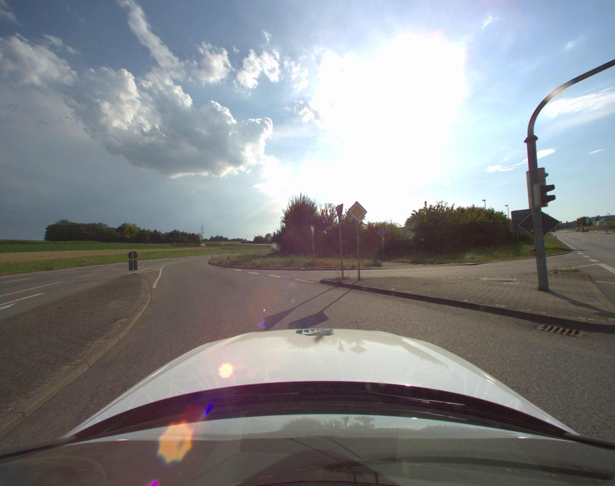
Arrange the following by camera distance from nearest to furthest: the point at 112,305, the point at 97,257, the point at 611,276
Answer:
the point at 112,305 → the point at 611,276 → the point at 97,257

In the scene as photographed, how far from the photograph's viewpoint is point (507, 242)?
3037cm

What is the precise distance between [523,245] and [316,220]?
26060mm

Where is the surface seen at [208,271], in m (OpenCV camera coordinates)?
(-8.61, 2.43, 19.25)

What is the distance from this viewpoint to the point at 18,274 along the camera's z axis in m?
21.6

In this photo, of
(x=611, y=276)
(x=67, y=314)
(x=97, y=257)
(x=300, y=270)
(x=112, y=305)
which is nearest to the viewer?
(x=67, y=314)

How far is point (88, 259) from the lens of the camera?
35386 millimetres

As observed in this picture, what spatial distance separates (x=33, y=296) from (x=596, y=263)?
84.3 feet

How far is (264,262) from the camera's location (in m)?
20.0

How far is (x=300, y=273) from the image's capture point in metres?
13.7

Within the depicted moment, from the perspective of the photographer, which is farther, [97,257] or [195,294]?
[97,257]

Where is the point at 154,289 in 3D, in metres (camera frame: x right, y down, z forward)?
(-6.88, 2.08, 10.04)

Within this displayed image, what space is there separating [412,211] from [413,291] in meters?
19.5

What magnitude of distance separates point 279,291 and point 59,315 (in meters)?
5.67

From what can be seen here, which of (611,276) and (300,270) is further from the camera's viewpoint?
(300,270)

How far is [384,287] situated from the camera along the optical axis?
745cm

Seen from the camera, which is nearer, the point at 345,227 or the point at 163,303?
the point at 163,303

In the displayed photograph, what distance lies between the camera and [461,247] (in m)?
24.2

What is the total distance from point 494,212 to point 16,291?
39.0 m

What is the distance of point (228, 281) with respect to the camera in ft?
38.7

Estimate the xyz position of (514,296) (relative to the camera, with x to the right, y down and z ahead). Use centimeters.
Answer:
(507, 135, 575)

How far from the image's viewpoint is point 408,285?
745cm

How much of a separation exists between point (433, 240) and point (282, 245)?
21.0 meters
